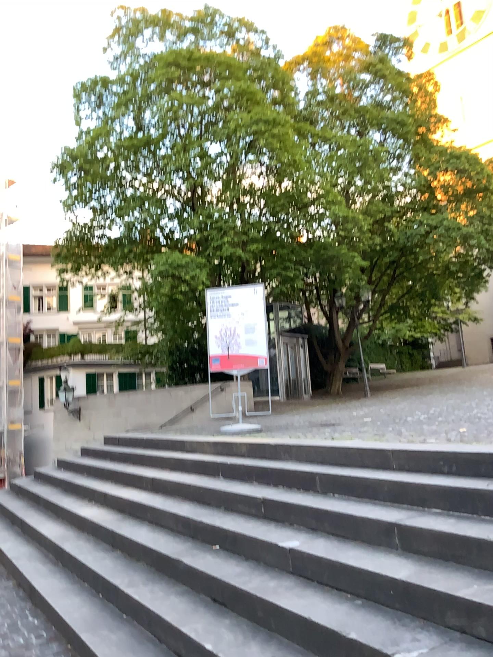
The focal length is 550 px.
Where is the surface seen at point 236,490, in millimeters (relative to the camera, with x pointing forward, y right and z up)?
(4359, -73, -1349)

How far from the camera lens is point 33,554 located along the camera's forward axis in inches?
189

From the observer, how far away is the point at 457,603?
2.20m

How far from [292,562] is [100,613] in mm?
1381

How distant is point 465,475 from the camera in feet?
10.7

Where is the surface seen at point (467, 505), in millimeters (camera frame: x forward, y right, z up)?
(2865, 1165, -968)

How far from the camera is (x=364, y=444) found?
415cm

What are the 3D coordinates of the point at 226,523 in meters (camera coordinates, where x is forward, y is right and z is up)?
(3.79, -0.14, -1.40)

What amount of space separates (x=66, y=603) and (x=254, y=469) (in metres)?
1.74

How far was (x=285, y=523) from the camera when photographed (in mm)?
3621

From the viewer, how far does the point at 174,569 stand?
11.8 ft

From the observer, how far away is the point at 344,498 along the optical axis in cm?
348

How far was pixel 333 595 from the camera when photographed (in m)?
2.65

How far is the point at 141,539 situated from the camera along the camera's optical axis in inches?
163
